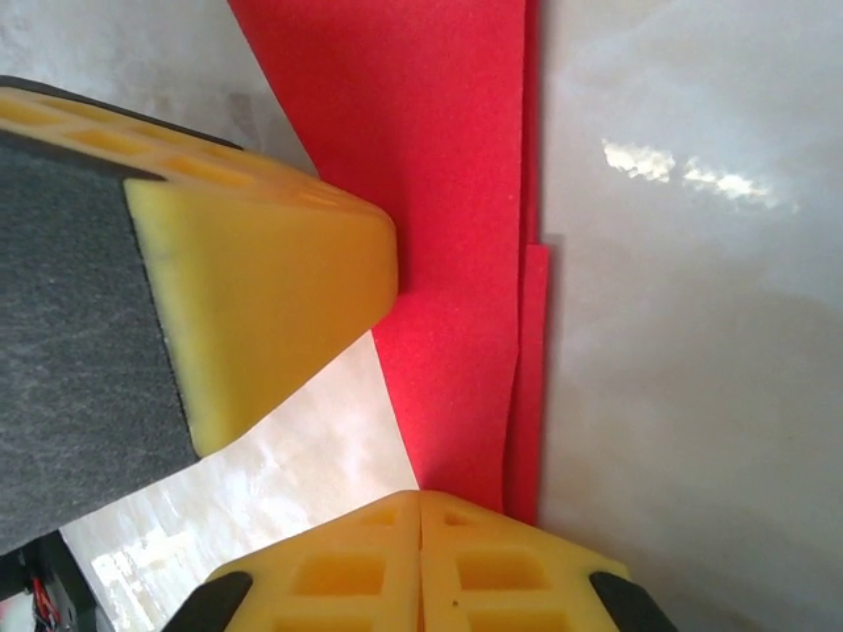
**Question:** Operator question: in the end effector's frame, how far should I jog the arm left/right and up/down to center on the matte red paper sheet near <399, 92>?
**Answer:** left: 0.004 m; up: 0.070 m

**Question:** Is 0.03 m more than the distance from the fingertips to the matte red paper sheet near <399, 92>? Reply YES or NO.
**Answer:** NO

